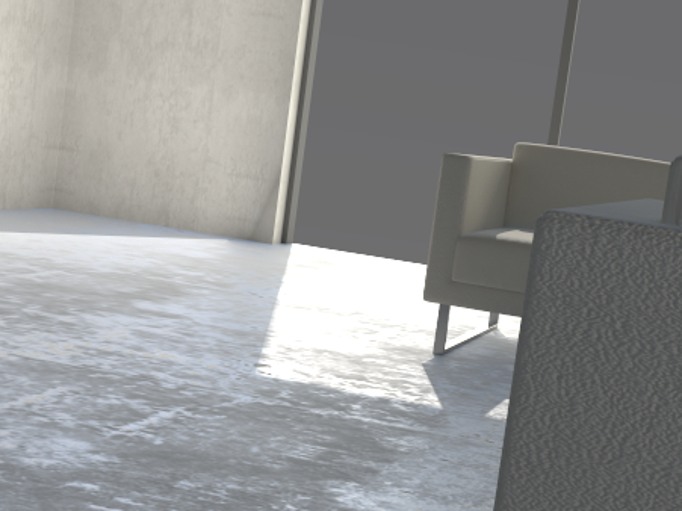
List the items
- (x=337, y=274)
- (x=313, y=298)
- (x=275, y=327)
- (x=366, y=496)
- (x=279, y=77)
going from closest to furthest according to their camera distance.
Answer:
(x=366, y=496), (x=275, y=327), (x=313, y=298), (x=337, y=274), (x=279, y=77)

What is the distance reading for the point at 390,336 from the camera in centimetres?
418

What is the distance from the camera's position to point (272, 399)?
9.98 ft

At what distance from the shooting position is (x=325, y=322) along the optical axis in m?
4.30

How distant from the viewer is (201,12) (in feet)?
22.0

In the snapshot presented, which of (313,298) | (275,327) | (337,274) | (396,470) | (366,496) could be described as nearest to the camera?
(366,496)

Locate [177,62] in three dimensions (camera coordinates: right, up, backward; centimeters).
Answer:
(-79, 95, -674)

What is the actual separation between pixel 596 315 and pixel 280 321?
3252 millimetres

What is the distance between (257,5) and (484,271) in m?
3.12

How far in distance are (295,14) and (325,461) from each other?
429 cm

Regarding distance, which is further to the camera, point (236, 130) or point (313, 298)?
point (236, 130)

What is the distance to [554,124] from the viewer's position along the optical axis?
632 centimetres

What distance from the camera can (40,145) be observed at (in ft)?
22.4

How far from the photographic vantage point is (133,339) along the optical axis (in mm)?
3586

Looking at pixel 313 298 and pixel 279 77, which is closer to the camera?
pixel 313 298

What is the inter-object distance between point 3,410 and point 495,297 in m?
1.64

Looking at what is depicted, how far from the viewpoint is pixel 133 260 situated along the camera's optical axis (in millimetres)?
5265

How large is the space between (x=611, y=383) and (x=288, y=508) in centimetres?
130

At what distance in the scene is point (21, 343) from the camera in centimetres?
334

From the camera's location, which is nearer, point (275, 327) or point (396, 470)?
point (396, 470)

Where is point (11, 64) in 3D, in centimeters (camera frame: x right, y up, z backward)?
(-152, 89, -647)

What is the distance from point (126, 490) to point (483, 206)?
2.12 m

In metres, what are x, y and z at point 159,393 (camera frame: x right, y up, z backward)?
(-0.39, -0.30, -2.97)
